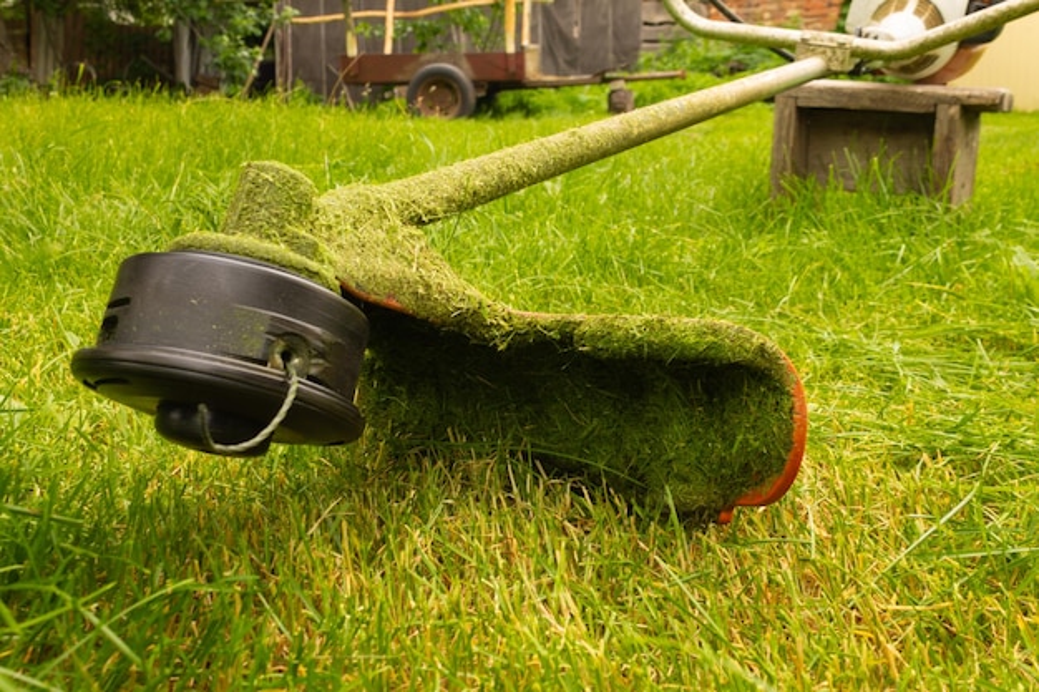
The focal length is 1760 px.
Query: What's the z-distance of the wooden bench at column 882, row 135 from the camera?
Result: 3.52 metres
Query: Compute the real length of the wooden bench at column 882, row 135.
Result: 0.48 metres
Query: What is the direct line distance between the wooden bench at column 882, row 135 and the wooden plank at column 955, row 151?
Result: 0.18 metres
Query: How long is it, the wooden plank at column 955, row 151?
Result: 0.19 metres
